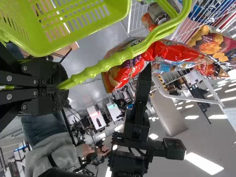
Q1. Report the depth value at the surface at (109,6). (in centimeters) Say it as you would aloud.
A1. Thirty-three centimetres.

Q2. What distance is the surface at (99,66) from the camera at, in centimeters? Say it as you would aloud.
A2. Seventeen centimetres.

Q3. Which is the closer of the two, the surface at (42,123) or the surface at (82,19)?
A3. The surface at (82,19).

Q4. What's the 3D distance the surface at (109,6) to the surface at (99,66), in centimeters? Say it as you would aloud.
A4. Twenty-two centimetres.

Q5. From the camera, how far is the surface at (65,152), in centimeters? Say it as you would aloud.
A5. One hundred five centimetres.

